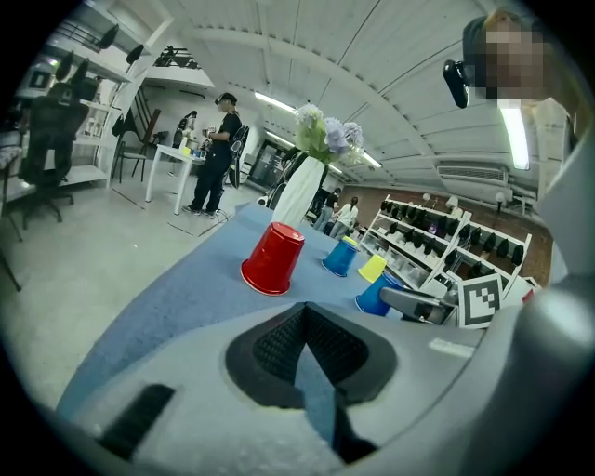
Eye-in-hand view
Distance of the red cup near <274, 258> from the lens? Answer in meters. 0.16 m
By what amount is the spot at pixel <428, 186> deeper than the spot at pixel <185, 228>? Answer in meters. 1.42 m
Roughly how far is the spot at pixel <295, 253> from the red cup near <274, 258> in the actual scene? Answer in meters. 0.03 m
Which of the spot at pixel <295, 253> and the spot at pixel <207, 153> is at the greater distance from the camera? the spot at pixel <207, 153>
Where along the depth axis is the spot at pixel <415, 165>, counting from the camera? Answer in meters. 2.61 m
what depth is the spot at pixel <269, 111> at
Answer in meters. 3.54 m
